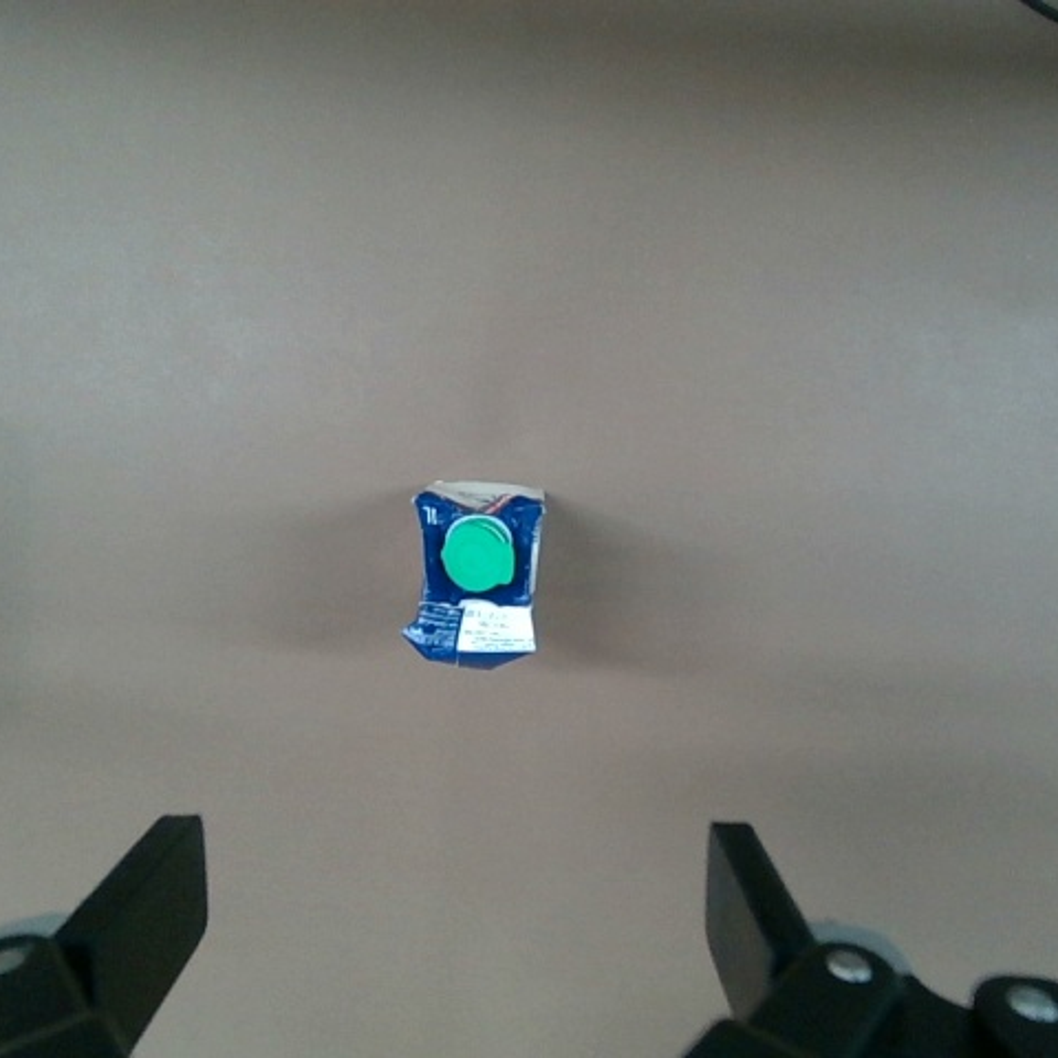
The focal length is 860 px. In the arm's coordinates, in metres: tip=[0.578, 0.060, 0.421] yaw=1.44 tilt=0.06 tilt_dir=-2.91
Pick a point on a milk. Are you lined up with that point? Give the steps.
Milk: pixel (472, 580)
Spot straight below the gripper: (504, 633)
Gap right in the picture: about -0.013 m
Gap up in the picture: about 0.025 m
Picture right, in the arm's axes = (cos(yaw), sin(yaw)) = (cos(1.44), sin(1.44)) = (0.130, 0.991)
Picture up, in the arm's axes = (-sin(yaw), cos(yaw)) = (-0.991, 0.130)
Move = gap right * picture right + gap up * picture up = -0.013 * (0.130, 0.991) + 0.025 * (-0.991, 0.130) = (-0.026, -0.010) m
Target = tip + move = (0.578, 0.060) + (-0.026, -0.010) = (0.552, 0.050) m
Distance to move = sqrt((-0.026)^2 + (-0.010)^2) = 0.028 m
Lined up (within 0.02 m)? 0.028 >= 0.02, so no
